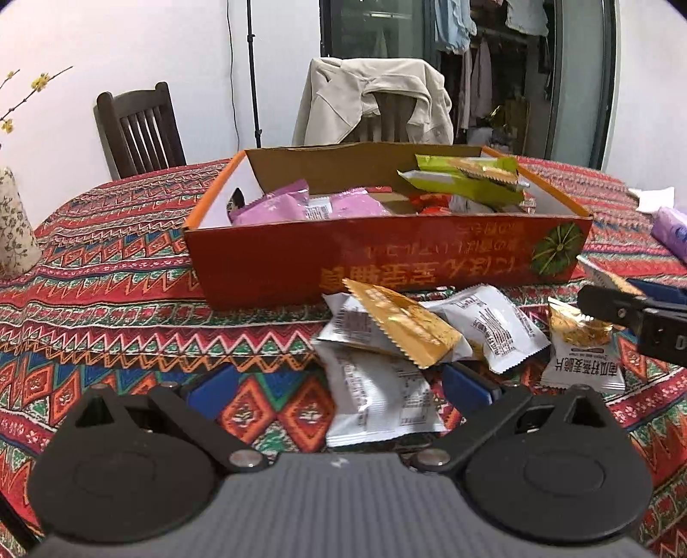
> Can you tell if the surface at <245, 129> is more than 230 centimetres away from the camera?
no
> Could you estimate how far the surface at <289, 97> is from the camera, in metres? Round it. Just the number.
1.56
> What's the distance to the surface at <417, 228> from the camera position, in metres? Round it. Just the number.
0.20
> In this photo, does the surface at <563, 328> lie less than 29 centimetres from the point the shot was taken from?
yes
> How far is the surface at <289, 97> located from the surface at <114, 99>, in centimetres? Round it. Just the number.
118
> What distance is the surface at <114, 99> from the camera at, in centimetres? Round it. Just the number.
57
